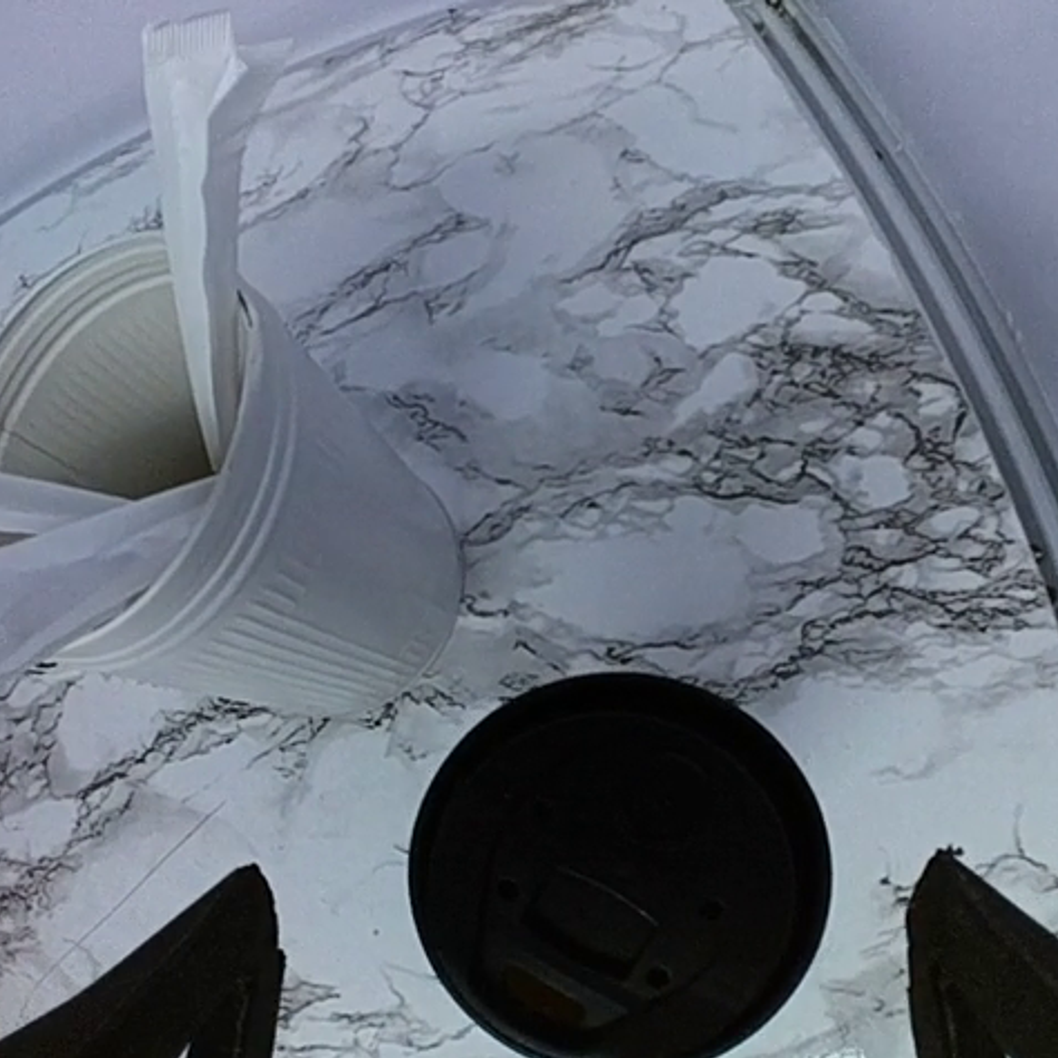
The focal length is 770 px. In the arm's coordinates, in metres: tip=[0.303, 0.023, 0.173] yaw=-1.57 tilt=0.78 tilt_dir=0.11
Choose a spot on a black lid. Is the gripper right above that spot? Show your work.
Black lid: at (621, 880)
Going straight down, the gripper lands at: (618, 878)
Error right in the picture ≈ 0.000 m
Error up in the picture ≈ 0.000 m
Picture right, in the arm's axes = (cos(yaw), sin(yaw)) = (cos(-1.57), sin(-1.57)) = (0.001, -1.000)
Picture up, in the arm's axes = (-sin(yaw), cos(yaw)) = (1.000, 0.001)
Move = error right * picture right + error up * picture up = 0.000 * (0.001, -1.000) + 0.000 * (1.000, 0.001) = (0.000, 0.000) m
Goal = tip + move = (0.303, 0.023) + (0.000, 0.000) = (0.303, 0.023) m
Length of the move = sqrt(0.000^2 + 0.000^2) = 0.000 m
Lined up (within 0.02 m)? 0.000 < 0.02, so yes
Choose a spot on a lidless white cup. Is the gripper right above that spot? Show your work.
Lidless white cup: at (309, 597)
Going straight down, the gripper lands at: (618, 878)
Error right in the picture ≈ -0.076 m
Error up in the picture ≈ 0.062 m
Picture right, in the arm's axes = (cos(yaw), sin(yaw)) = (cos(-1.57), sin(-1.57)) = (0.001, -1.000)
Picture up, in the arm's axes = (-sin(yaw), cos(yaw)) = (1.000, 0.001)
Move = error right * picture right + error up * picture up = -0.076 * (0.001, -1.000) + 0.062 * (1.000, 0.001) = (0.062, 0.076) m
Goal = tip + move = (0.303, 0.023) + (0.062, 0.076) = (0.365, 0.099) m
Length of the move = sqrt(0.062^2 + 0.076^2) = 0.098 m
Lined up (within 0.02 m)? 0.098 >= 0.02, so no
